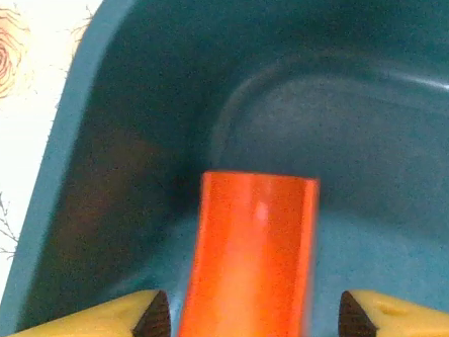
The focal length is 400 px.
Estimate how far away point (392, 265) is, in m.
0.122
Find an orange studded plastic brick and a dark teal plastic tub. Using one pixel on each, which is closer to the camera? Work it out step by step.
Orange studded plastic brick: at (249, 266), depth ≈ 10.7 cm
Dark teal plastic tub: at (123, 73), depth ≈ 7.5 cm
Depths: 7.5 < 10.7
Closer: dark teal plastic tub
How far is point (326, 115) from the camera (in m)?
0.124
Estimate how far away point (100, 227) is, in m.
0.086
